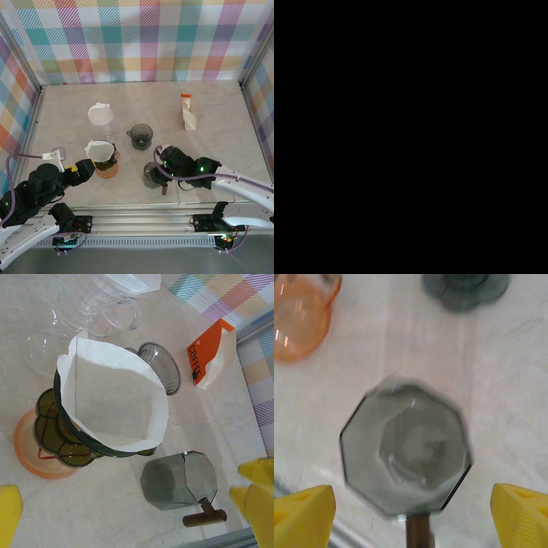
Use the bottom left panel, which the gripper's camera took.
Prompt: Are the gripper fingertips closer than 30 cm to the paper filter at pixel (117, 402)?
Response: yes

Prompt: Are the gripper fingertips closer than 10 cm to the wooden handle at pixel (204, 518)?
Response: no

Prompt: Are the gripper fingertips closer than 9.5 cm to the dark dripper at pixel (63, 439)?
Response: no

